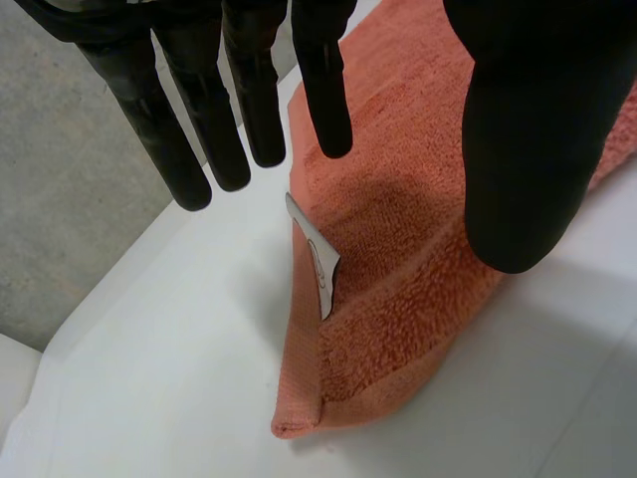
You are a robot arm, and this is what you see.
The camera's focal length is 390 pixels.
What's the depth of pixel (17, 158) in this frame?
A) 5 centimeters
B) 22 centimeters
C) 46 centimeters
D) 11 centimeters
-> C) 46 centimeters
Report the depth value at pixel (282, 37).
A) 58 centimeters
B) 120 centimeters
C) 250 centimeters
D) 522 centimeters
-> A) 58 centimeters
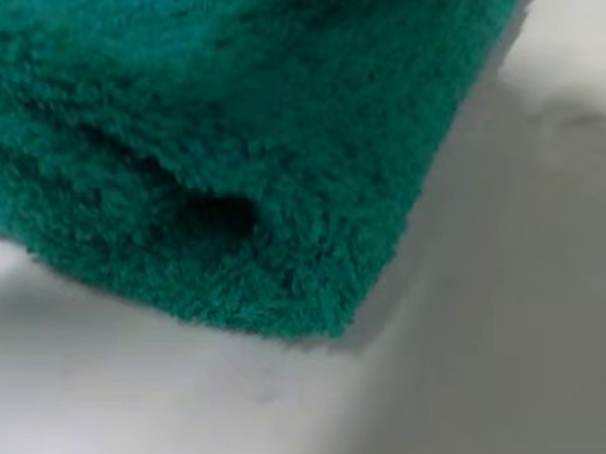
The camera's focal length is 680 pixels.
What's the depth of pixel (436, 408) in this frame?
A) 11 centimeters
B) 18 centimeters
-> A) 11 centimeters
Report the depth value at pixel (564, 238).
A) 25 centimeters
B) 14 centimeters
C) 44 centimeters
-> B) 14 centimeters
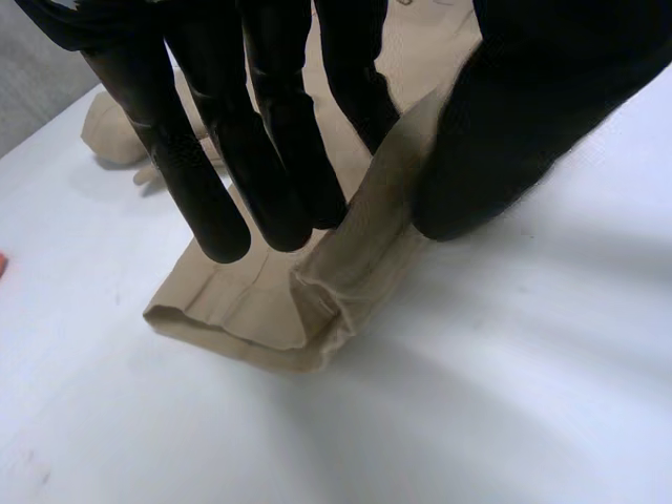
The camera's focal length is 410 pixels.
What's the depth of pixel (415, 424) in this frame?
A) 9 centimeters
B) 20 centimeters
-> B) 20 centimeters
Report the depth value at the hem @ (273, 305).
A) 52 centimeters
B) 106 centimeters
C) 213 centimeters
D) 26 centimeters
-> D) 26 centimeters
